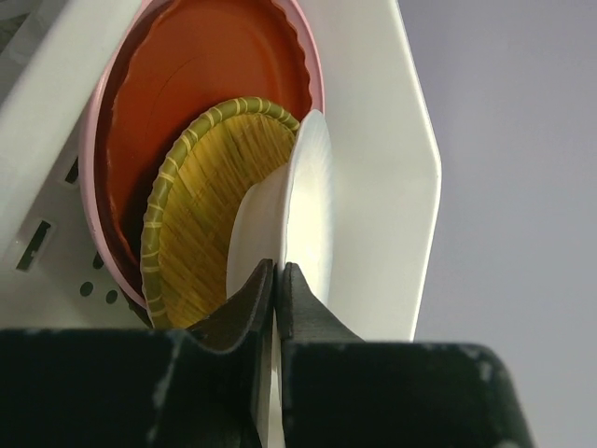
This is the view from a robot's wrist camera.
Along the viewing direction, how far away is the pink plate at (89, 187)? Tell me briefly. Somewhere near 13.7 centimeters.
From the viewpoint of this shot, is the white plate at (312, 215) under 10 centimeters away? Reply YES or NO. NO
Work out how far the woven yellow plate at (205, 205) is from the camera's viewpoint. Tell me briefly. Close to 19.3 centimeters.
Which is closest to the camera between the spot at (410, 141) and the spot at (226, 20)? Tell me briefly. Closer: the spot at (226, 20)
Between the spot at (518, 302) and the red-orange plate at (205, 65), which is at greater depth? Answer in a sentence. The spot at (518, 302), it's more distant.
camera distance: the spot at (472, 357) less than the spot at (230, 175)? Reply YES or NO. YES
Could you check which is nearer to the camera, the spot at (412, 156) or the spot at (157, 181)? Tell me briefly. Looks like the spot at (157, 181).
